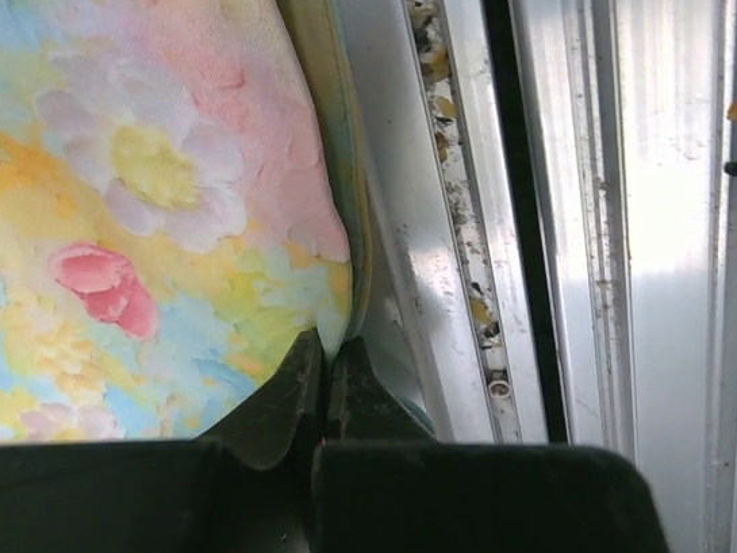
What depth would a depth sensor at the camera report for the metal rail at (594, 223)? In cm, please. Just the number.
13.8
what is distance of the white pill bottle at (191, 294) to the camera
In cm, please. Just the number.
No white pill bottle in this image
